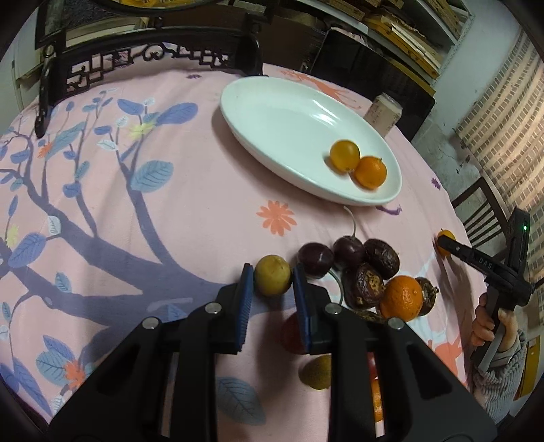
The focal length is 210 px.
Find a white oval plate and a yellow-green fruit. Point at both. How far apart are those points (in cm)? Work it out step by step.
White oval plate: pixel (279, 112), depth ≈ 27.5 cm
Yellow-green fruit: pixel (272, 274), depth ≈ 11.8 cm
Gap across the image ≈ 18.2 cm
Depth gap = 27.5 − 11.8 = 15.7 cm
Straight-line distance = √(gap across the image² + depth gap²) = √(18.2² + 15.7²) = 24.0 cm
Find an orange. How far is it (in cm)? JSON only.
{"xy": [401, 298], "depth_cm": 14.0}
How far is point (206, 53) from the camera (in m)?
0.271
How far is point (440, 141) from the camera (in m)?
1.102
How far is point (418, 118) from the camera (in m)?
1.127
